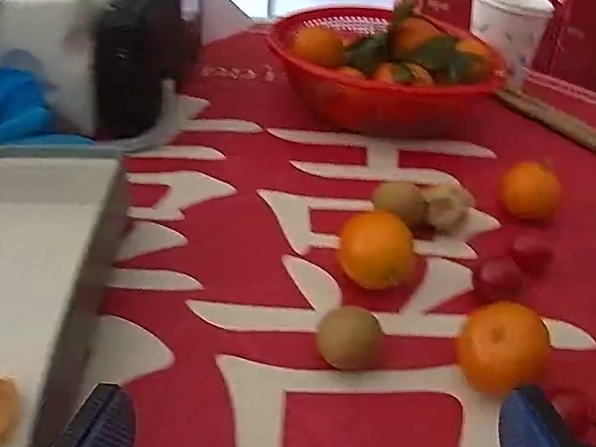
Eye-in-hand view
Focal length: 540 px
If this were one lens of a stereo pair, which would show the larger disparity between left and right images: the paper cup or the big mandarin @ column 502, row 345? the big mandarin
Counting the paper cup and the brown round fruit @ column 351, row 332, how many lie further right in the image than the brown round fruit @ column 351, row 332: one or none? one
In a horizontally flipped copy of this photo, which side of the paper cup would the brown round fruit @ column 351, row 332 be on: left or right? right
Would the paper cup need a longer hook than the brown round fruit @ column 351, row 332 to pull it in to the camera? yes
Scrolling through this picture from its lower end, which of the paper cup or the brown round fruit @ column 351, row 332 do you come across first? the brown round fruit
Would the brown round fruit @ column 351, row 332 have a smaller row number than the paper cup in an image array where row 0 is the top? no
